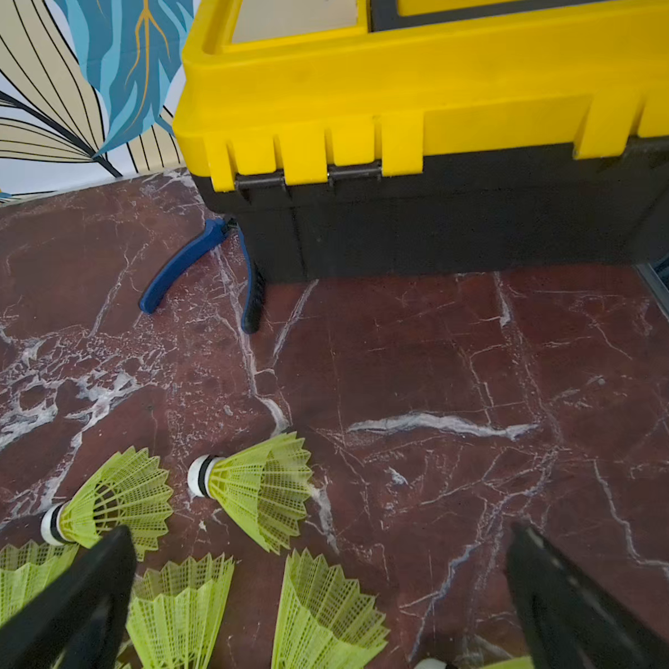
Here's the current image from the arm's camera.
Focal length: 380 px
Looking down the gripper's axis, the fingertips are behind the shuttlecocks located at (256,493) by 0.085 m.
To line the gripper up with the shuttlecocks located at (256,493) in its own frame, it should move 0.036 m to the left and 0.080 m down.
